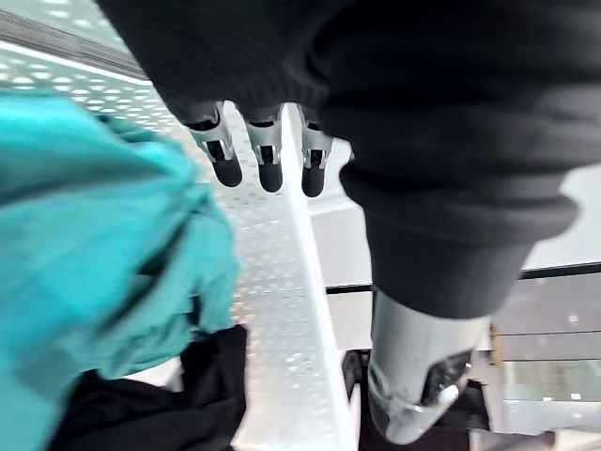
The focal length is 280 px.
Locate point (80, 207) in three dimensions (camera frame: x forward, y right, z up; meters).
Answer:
(0.120, -0.096, 0.012)

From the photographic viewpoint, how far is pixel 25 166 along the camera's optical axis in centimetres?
10.6

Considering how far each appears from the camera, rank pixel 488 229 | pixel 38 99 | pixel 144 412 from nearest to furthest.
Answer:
1. pixel 488 229
2. pixel 38 99
3. pixel 144 412

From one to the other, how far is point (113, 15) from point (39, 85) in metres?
0.090

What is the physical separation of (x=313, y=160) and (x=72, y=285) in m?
0.125

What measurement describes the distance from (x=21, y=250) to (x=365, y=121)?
135mm

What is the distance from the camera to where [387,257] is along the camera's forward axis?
0.066m

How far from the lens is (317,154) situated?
145 millimetres

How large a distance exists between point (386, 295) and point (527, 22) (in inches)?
2.23

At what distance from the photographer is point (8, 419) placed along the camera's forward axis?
0.353ft

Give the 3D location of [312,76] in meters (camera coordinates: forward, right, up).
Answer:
(0.058, 0.001, 0.032)

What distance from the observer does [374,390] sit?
9.5 centimetres

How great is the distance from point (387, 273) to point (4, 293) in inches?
5.61

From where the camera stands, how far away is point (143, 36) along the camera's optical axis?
57mm

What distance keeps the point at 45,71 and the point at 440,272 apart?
155 millimetres

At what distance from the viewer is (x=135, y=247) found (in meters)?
0.143

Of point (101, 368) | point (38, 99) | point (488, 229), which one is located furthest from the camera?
point (101, 368)

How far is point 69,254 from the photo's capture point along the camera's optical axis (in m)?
0.120

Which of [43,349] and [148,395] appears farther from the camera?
[148,395]

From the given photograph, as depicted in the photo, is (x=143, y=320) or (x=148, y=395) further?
(x=148, y=395)

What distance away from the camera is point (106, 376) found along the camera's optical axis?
6.16 inches

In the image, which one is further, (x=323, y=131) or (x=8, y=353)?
(x=8, y=353)

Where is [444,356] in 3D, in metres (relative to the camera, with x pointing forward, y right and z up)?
(0.073, 0.035, -0.031)
